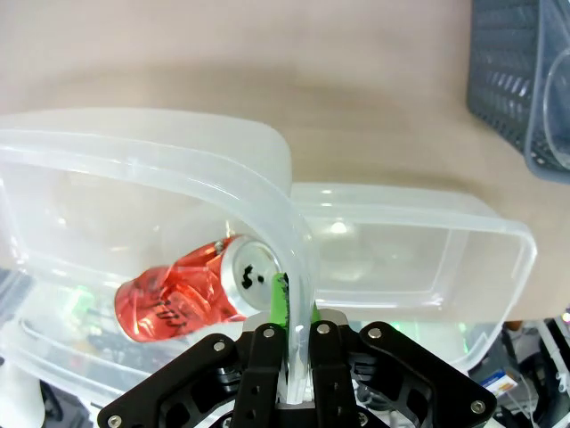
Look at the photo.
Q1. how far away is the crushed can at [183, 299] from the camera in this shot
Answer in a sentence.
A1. The range from the camera to the crushed can at [183, 299] is 17.0 cm.

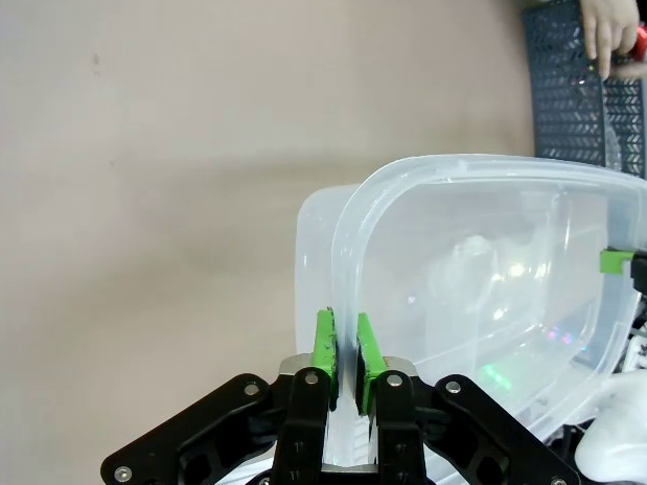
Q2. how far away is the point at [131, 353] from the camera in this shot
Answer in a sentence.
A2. The range from the camera to the point at [131, 353] is 30.3 cm.

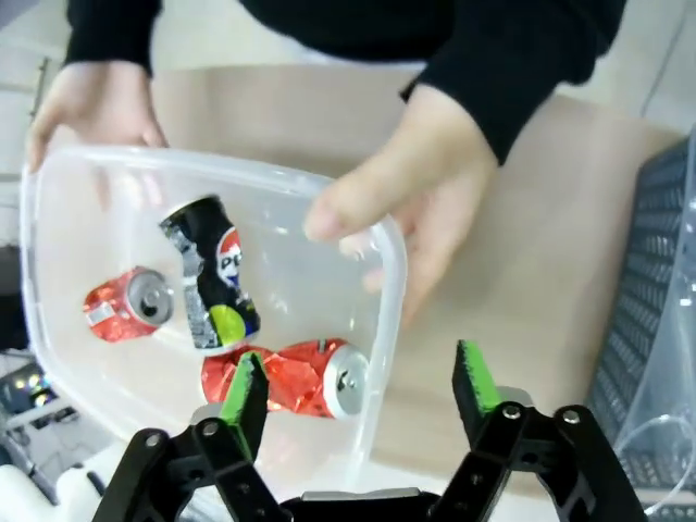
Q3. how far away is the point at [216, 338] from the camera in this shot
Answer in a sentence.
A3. The range from the camera to the point at [216, 338] is 22.0 cm.

